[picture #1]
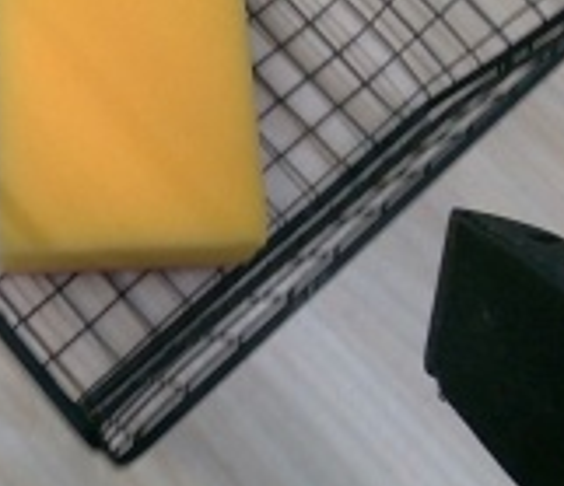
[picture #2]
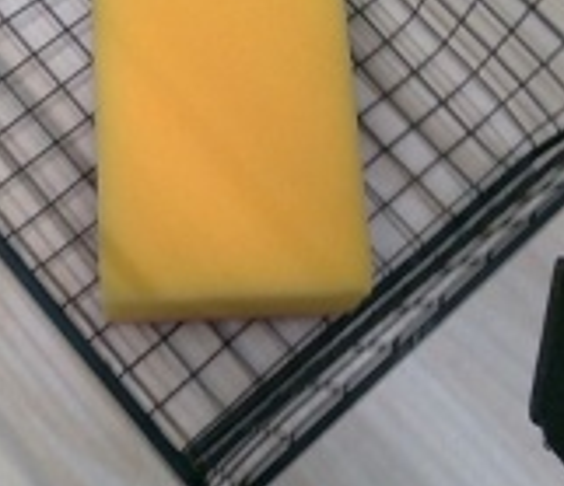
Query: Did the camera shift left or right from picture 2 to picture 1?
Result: Right
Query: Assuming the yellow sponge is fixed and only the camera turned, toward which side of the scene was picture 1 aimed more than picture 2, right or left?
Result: Right
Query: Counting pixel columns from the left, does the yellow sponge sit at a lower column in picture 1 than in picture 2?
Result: Yes
